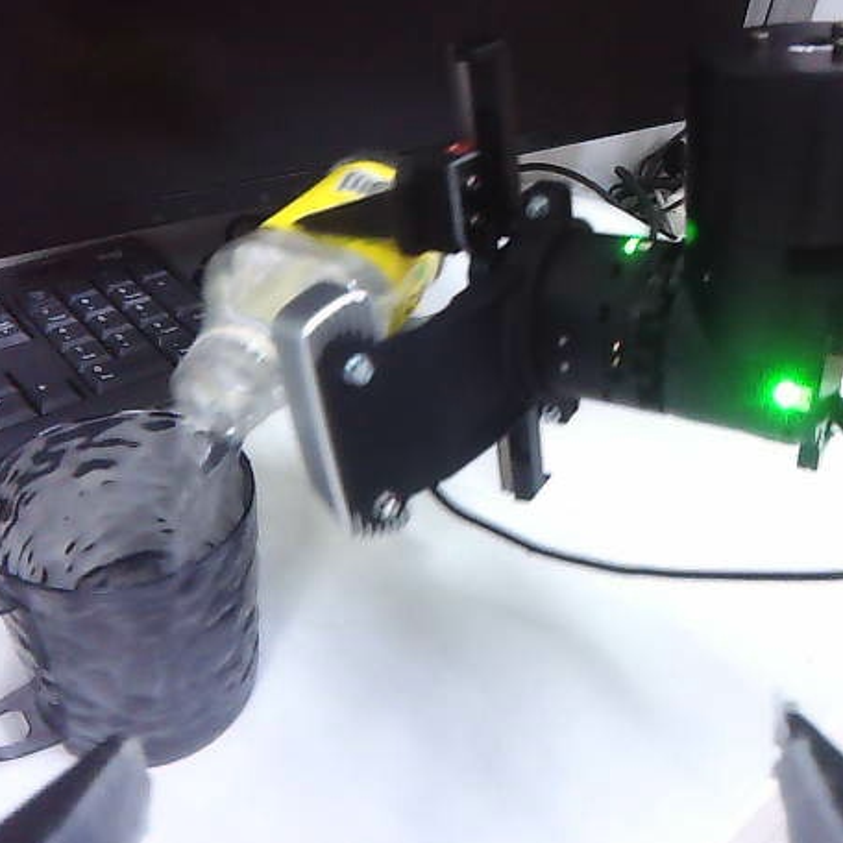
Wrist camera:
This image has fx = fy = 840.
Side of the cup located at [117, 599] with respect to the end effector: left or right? Left
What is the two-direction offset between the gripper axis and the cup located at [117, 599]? Left 0.106 m / down 0.076 m
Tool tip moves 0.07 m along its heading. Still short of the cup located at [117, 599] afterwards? Yes
